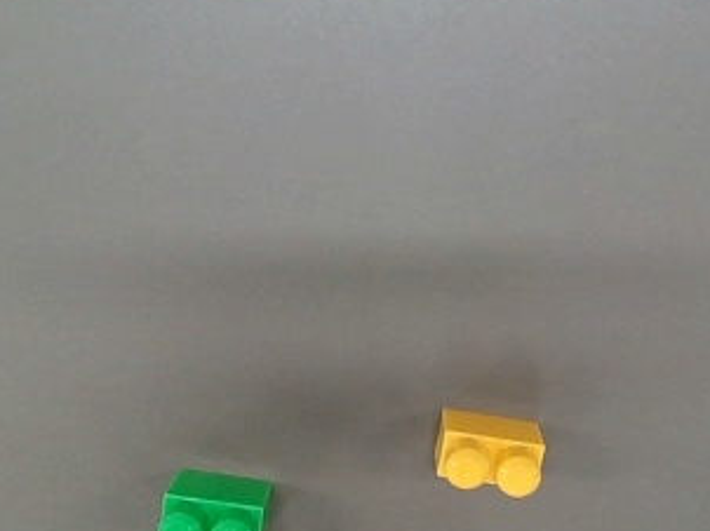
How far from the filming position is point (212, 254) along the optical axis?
0.575 m

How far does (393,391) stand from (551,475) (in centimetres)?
11.9

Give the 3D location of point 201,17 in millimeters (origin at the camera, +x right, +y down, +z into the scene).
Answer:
(-91, -148, 544)

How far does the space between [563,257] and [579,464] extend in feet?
0.456

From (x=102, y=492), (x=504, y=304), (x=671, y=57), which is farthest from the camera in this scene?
(x=102, y=492)

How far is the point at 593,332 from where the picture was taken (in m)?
0.572

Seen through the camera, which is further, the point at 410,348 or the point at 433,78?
the point at 410,348

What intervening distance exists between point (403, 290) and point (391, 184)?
0.220 ft

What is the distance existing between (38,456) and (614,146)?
420 millimetres

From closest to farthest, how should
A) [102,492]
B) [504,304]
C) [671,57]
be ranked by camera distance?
[671,57] → [504,304] → [102,492]

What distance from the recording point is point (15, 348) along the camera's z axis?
0.595 meters

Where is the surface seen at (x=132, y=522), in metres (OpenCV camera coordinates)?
(-0.147, 0.171, 0.617)

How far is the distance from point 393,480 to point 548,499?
0.103 m

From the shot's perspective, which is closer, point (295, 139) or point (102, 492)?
point (295, 139)

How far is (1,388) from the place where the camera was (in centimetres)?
60.1

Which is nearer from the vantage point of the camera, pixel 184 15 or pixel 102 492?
pixel 184 15

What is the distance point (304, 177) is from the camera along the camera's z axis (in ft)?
1.839

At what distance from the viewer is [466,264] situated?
0.567m

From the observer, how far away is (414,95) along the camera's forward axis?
54.6 cm

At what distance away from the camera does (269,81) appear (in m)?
0.549

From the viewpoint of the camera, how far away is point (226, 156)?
56.1 cm

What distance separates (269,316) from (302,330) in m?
0.023

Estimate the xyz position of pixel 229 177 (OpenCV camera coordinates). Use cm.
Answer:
(-7.6, -5.4, 56.3)
